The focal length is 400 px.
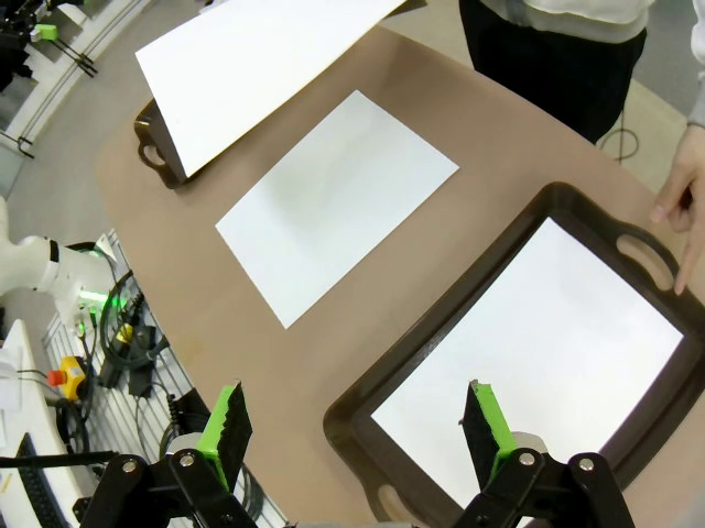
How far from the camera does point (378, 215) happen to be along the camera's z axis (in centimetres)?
48.7

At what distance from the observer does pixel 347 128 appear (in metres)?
0.539

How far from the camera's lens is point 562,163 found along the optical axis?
16.79 inches

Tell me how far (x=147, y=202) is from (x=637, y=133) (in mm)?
1644

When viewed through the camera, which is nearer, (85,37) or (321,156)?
(321,156)

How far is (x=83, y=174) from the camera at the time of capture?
7.803ft

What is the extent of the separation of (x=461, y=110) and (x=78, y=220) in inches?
105.41

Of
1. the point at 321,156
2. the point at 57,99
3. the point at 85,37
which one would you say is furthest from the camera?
the point at 57,99

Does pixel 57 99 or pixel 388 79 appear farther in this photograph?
pixel 57 99

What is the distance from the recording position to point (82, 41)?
9.000ft

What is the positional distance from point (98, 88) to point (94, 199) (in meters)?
1.375

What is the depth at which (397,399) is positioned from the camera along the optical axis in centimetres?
41.7

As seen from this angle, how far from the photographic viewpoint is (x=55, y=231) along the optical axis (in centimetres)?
232.5

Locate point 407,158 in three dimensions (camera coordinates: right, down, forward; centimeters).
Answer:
(6.6, -15.1, 49.5)

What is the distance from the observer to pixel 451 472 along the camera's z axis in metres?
0.378

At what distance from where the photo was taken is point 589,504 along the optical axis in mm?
70

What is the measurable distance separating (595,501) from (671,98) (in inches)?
74.14

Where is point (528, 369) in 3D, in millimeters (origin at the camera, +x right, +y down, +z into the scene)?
(179, 98, 381)

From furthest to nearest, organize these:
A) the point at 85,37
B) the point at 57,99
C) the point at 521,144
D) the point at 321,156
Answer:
the point at 57,99
the point at 85,37
the point at 321,156
the point at 521,144

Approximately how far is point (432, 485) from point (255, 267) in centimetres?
35.5

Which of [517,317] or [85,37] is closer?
[517,317]

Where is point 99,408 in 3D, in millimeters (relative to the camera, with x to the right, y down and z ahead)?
(-594, 308, 748)

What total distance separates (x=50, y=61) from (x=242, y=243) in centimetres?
410.1
